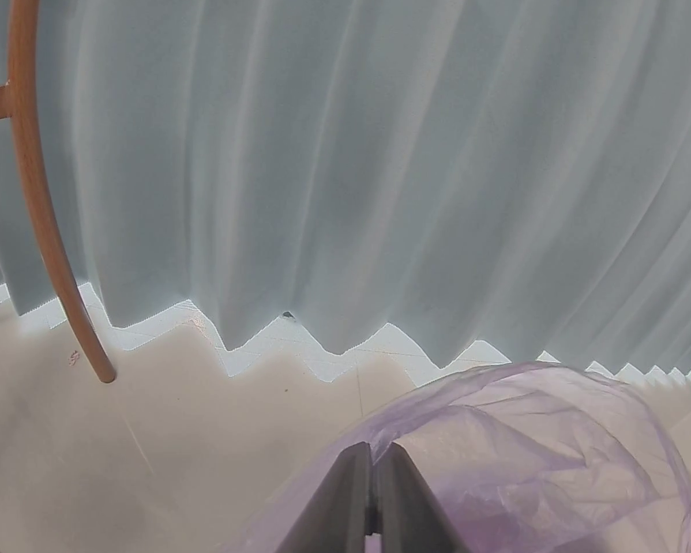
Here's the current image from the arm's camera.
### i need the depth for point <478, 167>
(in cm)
38.9 cm

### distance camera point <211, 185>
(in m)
0.356 m

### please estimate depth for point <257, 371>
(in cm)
45.6 cm

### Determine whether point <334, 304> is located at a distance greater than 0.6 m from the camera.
no

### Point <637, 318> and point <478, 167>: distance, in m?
0.602 m

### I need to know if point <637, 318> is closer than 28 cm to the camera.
no

